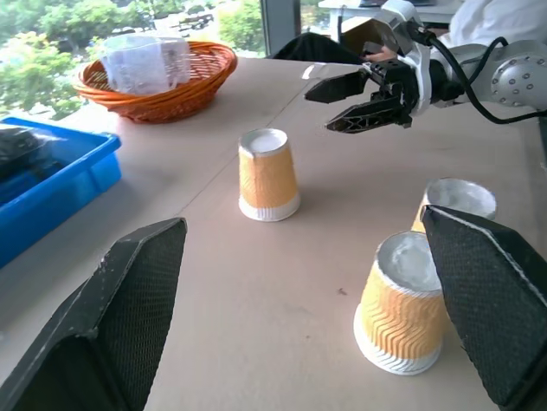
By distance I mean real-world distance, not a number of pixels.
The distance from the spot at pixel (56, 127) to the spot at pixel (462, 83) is 49.6 cm.
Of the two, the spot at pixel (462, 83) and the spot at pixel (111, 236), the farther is the spot at pixel (111, 236).
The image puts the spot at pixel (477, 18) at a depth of 80.6 cm.
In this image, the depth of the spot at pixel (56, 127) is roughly 46.2 cm.
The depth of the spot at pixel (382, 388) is 23.7 cm.
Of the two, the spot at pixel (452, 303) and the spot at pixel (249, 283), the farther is the spot at pixel (249, 283).
